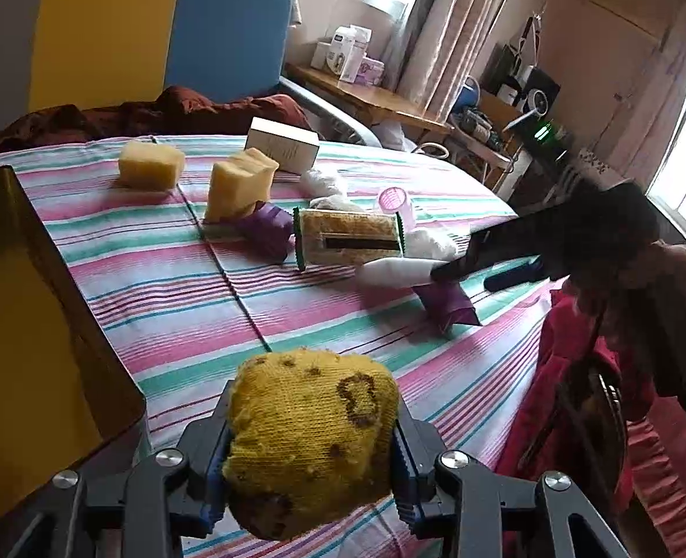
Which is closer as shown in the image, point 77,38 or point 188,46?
point 77,38

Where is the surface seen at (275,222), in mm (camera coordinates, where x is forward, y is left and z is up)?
(315, 60, 51)

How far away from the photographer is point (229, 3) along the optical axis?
76.2 centimetres

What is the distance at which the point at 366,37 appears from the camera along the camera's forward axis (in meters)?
1.161

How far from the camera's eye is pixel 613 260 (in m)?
0.180

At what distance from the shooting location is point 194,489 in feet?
0.215

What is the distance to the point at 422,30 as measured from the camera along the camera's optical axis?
1.405 metres

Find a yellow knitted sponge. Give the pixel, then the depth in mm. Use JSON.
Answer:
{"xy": [311, 430], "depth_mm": 83}

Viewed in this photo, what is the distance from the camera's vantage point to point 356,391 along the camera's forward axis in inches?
3.74

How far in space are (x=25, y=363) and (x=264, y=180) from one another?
0.853ft

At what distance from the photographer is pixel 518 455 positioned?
23.1 cm

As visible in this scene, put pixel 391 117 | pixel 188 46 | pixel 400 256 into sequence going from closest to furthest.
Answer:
pixel 400 256 → pixel 188 46 → pixel 391 117

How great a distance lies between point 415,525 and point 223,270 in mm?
252

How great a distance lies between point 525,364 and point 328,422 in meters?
0.328

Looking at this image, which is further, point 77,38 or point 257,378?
point 77,38

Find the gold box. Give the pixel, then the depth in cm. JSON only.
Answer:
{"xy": [21, 307], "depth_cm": 17.3}

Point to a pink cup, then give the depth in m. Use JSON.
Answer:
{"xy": [396, 201], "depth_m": 0.391}

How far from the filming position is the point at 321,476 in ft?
0.256

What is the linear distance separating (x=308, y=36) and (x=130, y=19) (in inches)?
32.84

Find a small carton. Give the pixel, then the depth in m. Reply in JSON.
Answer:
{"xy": [283, 142], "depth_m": 0.449}

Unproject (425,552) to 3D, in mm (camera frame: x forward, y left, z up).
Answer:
(165, -55, -162)
